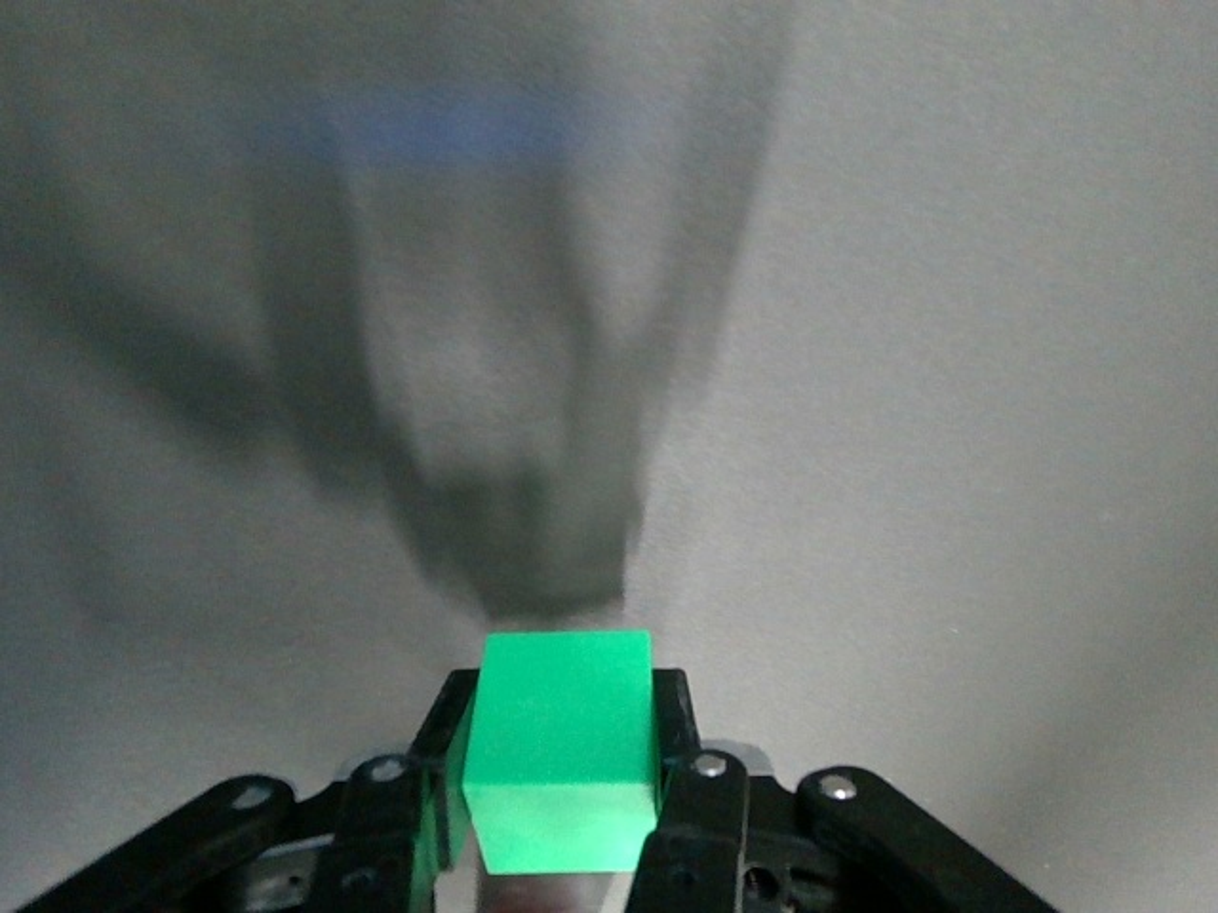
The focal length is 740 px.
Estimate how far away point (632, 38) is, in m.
0.112
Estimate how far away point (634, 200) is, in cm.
12.7
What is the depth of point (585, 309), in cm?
13.7
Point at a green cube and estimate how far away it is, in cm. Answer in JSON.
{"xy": [564, 748], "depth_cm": 13.0}
